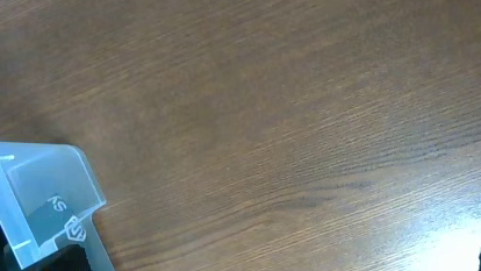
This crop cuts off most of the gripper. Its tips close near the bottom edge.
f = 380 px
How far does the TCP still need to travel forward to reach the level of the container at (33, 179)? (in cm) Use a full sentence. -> For the fingertips to be even with the container at (33, 179), the arm must advance 15.6 centimetres.
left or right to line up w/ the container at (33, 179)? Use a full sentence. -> Horizontally, the container at (33, 179) is offset from the gripper to the left.
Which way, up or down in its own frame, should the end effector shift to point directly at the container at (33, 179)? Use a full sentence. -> In the gripper frame, pointing straight at the container at (33, 179) requires the gripper to move down.
